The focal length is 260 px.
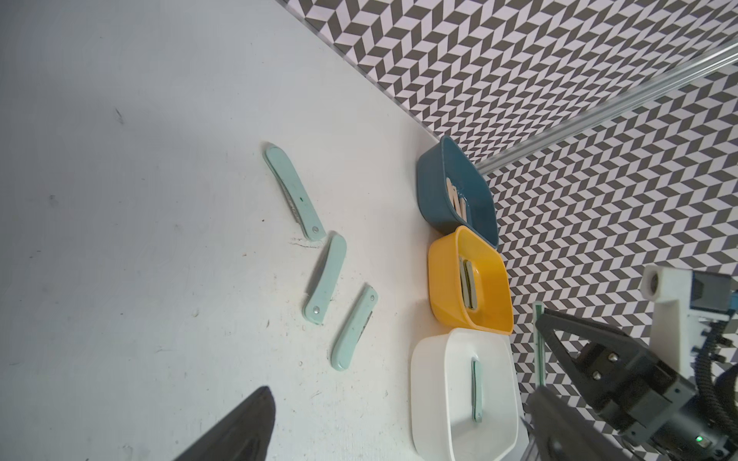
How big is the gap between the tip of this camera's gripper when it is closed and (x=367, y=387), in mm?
236

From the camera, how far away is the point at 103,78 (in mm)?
184

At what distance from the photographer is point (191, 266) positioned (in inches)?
7.80

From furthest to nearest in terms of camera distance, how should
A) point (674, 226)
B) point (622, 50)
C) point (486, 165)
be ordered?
point (486, 165), point (674, 226), point (622, 50)

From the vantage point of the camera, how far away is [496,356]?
0.517 m

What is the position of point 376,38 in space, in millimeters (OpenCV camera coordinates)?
(-24, -316, 415)

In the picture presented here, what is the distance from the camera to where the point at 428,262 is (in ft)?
1.536

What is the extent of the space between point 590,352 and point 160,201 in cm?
38.8

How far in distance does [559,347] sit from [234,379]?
295mm

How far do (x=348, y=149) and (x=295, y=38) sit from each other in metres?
0.145

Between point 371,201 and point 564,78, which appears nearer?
point 371,201

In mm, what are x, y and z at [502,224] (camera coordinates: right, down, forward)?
(356, -72, 832)

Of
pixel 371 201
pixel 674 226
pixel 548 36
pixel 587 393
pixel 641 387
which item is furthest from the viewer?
pixel 674 226

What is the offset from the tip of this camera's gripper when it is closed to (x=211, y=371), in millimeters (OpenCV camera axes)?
(-135, 36, 97)

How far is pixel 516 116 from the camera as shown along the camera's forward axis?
0.646 meters

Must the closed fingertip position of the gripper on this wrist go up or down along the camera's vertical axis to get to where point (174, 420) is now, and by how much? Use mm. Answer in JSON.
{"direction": "down", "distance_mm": 57}

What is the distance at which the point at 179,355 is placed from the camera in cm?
18.0

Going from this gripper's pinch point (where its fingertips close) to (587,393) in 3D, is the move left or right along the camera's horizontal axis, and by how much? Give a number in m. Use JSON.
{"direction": "right", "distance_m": 0.178}

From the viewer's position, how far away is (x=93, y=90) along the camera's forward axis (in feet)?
0.587

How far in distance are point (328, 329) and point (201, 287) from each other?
126 mm

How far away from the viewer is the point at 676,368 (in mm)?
212

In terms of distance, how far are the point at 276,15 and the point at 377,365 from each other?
43.5 cm

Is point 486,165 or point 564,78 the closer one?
point 564,78

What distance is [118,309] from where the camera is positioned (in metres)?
0.163

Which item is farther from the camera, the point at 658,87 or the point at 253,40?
the point at 658,87

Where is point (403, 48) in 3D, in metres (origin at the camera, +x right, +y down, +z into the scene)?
(0.021, -0.317, 0.437)

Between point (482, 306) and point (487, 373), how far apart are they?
5.41 inches
